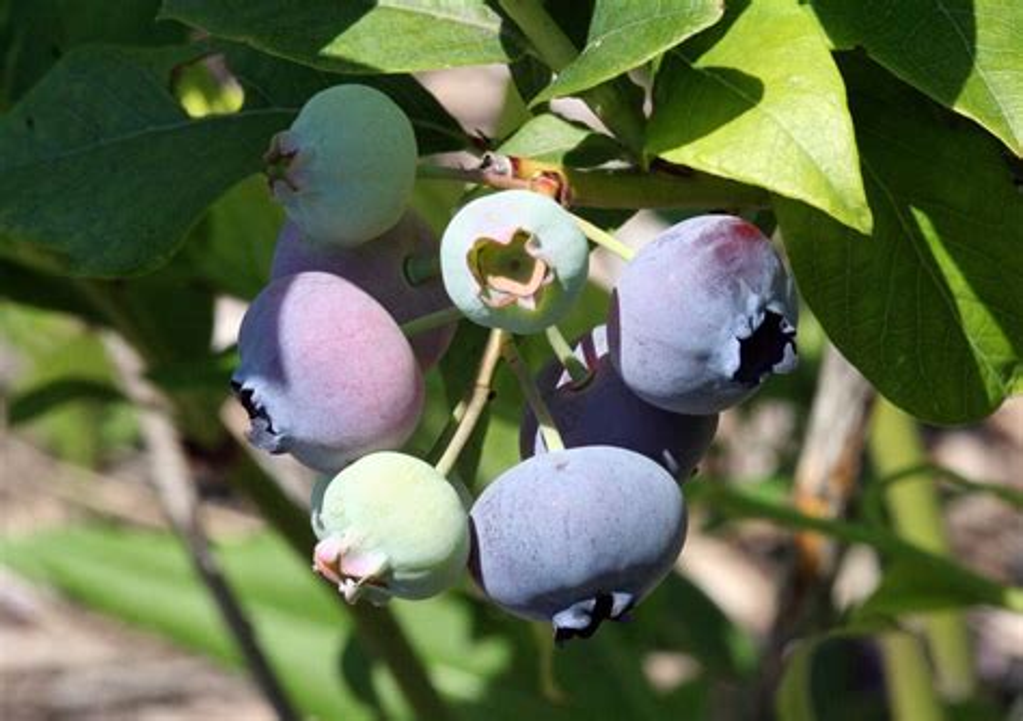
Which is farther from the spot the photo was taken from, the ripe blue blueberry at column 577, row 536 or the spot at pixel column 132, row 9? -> the spot at pixel column 132, row 9
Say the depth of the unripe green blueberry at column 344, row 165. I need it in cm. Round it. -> 22 centimetres
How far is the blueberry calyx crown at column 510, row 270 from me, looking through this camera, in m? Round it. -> 0.22 metres
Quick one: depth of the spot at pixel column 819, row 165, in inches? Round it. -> 8 inches
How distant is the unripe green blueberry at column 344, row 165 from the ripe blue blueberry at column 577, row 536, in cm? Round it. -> 3 centimetres
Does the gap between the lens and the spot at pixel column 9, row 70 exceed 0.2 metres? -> yes
